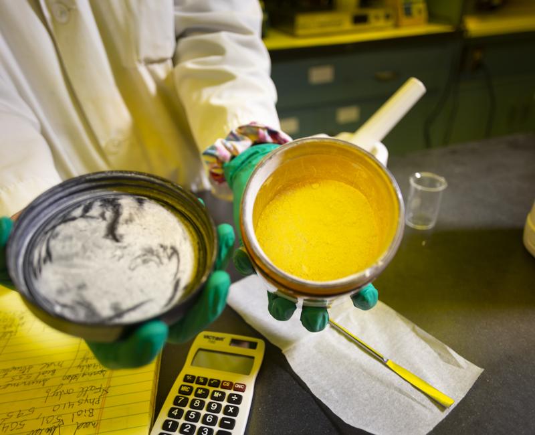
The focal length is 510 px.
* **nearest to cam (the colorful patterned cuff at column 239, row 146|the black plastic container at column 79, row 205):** The black plastic container
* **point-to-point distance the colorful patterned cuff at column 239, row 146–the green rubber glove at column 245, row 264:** 6 inches
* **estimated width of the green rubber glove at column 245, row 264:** 4 inches
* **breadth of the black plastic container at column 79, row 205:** 5 inches
